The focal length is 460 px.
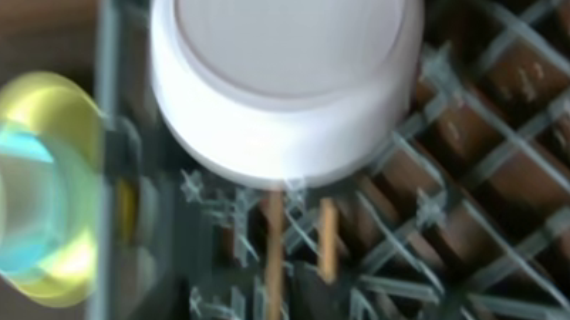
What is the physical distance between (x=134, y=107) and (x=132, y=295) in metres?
0.11

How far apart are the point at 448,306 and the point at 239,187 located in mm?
133

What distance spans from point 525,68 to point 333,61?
0.340ft

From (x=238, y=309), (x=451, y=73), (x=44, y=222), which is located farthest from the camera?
(x=44, y=222)

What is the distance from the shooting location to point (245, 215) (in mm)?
292

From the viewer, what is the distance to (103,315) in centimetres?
23.5

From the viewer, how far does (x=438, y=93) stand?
9.88 inches

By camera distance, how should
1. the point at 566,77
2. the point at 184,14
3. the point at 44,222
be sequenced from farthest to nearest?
the point at 44,222 > the point at 566,77 > the point at 184,14

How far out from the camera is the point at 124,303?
24.9 centimetres

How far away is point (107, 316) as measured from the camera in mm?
236

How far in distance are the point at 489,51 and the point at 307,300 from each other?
0.20 meters

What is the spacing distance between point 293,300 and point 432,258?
188mm

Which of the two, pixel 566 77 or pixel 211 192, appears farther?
pixel 211 192

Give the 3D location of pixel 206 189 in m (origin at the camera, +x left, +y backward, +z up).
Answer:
(0.052, -0.300, -0.019)

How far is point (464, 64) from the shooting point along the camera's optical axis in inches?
9.65

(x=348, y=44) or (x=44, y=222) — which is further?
(x=44, y=222)

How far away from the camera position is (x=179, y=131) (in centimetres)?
19.6

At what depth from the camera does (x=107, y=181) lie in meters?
0.23

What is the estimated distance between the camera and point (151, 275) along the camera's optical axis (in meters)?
0.26

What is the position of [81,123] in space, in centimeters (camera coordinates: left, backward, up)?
(17.0, -36.7, 3.1)

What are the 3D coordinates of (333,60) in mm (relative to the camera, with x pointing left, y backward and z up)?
(-19, -190, 41)

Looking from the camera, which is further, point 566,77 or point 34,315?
point 34,315

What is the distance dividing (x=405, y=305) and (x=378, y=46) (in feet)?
0.47
